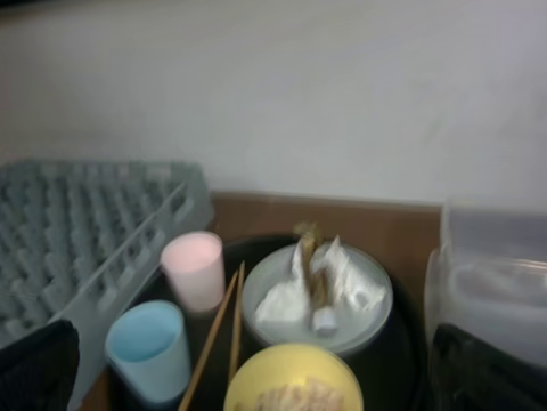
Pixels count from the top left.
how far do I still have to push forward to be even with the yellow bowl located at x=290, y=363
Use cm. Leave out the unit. 20.5
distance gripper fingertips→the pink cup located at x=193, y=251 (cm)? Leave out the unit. 41.1
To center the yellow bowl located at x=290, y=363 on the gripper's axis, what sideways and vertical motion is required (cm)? 3.7 right and 23.4 down
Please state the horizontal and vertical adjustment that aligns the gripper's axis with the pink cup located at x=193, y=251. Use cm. 8.2 left and 19.2 down
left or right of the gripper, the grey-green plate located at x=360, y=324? right
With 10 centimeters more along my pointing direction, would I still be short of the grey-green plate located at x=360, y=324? Yes
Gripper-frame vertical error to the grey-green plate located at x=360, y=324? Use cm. 24.0 down
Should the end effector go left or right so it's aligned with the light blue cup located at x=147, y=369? left
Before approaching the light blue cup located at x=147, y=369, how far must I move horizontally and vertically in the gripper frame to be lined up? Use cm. 9.9 left and 21.2 down
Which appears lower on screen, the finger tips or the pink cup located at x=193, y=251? The finger tips
